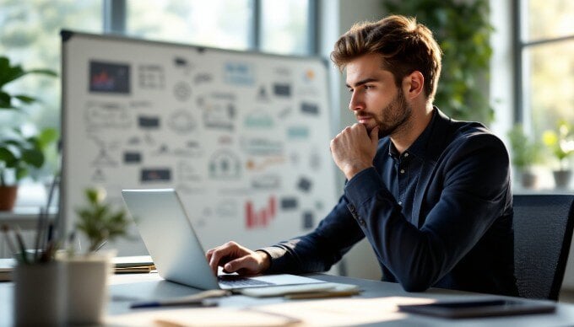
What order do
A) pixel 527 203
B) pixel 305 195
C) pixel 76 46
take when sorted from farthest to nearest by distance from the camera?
pixel 305 195 → pixel 76 46 → pixel 527 203

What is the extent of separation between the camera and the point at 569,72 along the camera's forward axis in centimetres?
461

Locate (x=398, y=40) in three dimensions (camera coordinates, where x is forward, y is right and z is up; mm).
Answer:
(2037, 308, 338)

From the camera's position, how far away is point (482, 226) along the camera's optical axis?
1647 millimetres

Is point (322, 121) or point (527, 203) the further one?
point (322, 121)

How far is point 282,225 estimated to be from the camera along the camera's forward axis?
4.46 meters

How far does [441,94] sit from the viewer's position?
4723 mm

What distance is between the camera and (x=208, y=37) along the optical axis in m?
4.68

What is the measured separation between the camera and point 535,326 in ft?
3.54

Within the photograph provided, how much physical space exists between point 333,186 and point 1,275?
3.16 m

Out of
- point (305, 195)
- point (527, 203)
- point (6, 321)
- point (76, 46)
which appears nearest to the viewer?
point (6, 321)

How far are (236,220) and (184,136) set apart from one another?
0.58 meters

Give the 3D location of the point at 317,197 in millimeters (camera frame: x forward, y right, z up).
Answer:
(4656, 194, -215)

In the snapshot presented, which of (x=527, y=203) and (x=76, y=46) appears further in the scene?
(x=76, y=46)

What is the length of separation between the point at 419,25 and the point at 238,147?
231 cm

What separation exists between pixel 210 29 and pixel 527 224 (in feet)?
10.6

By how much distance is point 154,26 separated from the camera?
4.47 m

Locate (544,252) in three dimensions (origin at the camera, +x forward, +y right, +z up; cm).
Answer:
(175, 61, -21)

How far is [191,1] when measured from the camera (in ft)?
15.3

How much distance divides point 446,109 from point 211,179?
5.23 ft

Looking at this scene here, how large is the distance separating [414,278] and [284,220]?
9.87 feet

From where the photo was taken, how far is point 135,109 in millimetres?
3975

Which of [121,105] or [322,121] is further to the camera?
[322,121]
